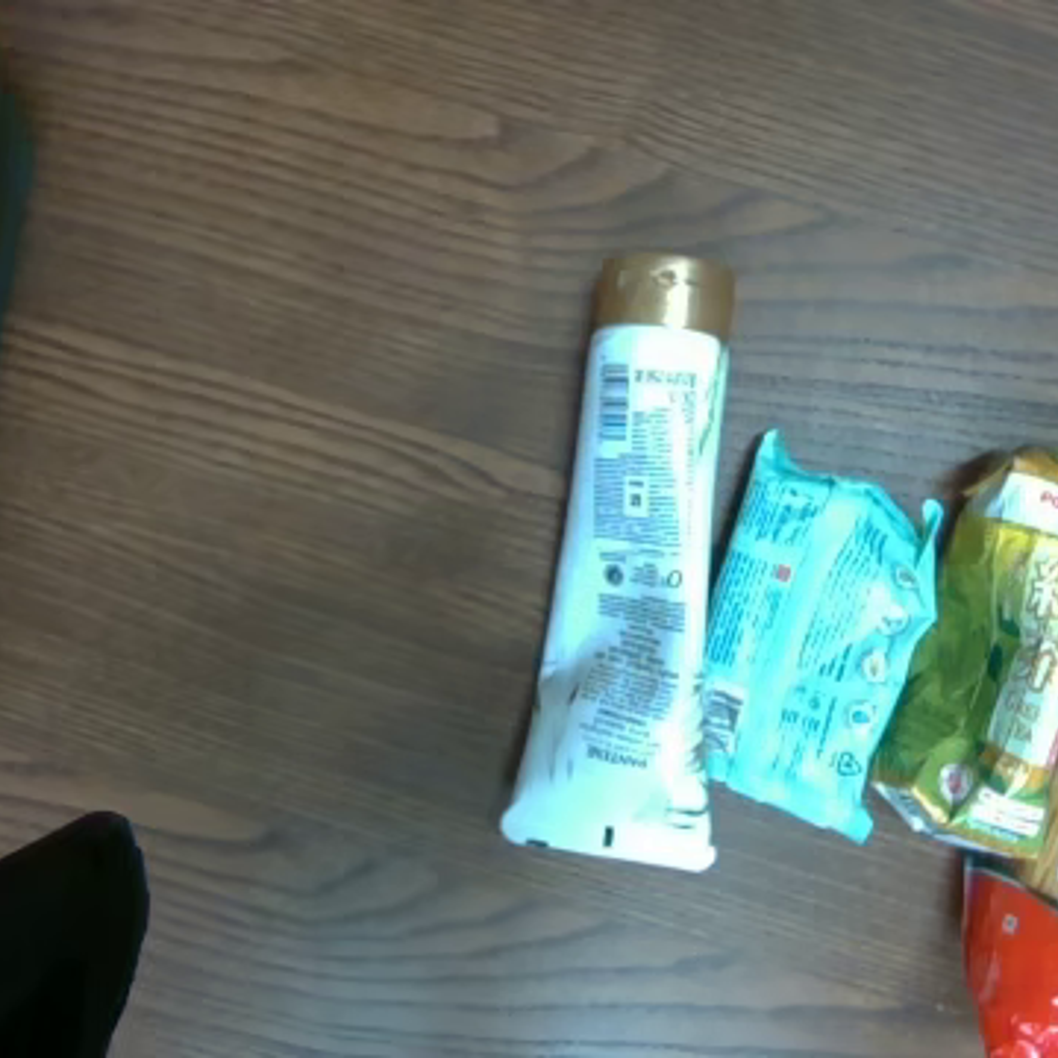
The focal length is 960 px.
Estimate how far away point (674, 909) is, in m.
0.367
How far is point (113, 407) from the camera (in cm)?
36.4
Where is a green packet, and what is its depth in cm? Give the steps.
Position in the image: (824, 606)
Edge pixels: (765, 799), (862, 482)
Apparent size = sqrt((862 - 765)^2 + (799 - 482)^2) = 332 px
Actual size ≈ 12.0 cm
Distance from the camera = focal length * actual size / apparent size = 960 * 12.0 / 332 = 34.7 cm
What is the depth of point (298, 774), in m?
0.366
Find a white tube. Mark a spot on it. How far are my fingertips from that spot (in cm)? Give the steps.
Where the fingertips would meet: pixel (619, 869), depth ≈ 9.5 cm
White tube: pixel (609, 783), depth ≈ 33.2 cm
Forward = object depth - fingertip depth = 33.2 - 9.5 = 23.7 cm
Right of the fingertips ≈ -0.6 cm
Down from the fingertips ≈ 5.4 cm
Straight-line distance = sqrt(forward^2 + right^2 + down^2) = sqrt(23.7^2 + (-0.6)^2 + 5.4^2) = 24.3 cm
